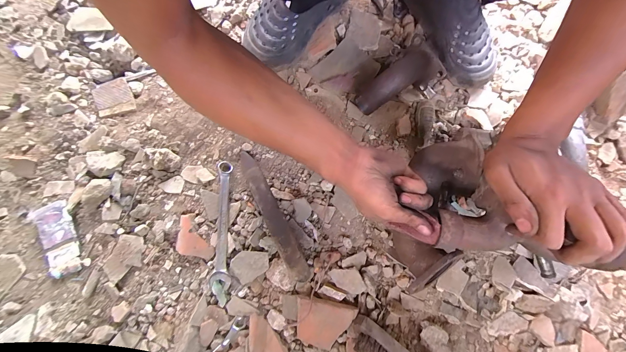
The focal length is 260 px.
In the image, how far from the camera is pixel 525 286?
417mm

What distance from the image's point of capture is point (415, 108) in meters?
0.486

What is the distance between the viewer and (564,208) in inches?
9.78

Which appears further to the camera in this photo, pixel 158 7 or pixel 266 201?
pixel 266 201

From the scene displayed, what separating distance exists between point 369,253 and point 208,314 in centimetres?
26.9

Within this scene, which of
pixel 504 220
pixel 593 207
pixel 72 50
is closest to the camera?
pixel 593 207

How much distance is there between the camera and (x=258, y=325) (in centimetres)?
40.7

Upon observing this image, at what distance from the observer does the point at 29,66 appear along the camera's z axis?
50.9 cm

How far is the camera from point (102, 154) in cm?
45.6

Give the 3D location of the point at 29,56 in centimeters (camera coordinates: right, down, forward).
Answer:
(-55.2, -23.2, 51.1)

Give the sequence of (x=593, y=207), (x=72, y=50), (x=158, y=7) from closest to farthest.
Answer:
(x=158, y=7) → (x=593, y=207) → (x=72, y=50)

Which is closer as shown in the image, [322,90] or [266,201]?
[266,201]

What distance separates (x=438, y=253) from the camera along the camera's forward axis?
36.5cm

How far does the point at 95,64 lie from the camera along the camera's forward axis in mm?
523

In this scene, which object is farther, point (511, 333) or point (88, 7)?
point (88, 7)

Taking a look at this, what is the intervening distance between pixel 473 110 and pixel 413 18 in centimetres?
22.0

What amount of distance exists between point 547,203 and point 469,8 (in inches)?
14.85

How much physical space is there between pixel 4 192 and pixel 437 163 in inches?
28.54

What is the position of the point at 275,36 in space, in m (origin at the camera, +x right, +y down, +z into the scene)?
(-0.067, -0.250, 0.471)

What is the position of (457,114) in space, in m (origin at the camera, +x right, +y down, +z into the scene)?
(0.267, -0.114, 0.485)

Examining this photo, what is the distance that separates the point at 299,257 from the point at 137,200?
0.971 feet

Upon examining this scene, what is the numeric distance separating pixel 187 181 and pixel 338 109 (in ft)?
0.996

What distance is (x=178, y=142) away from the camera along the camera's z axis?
0.480m
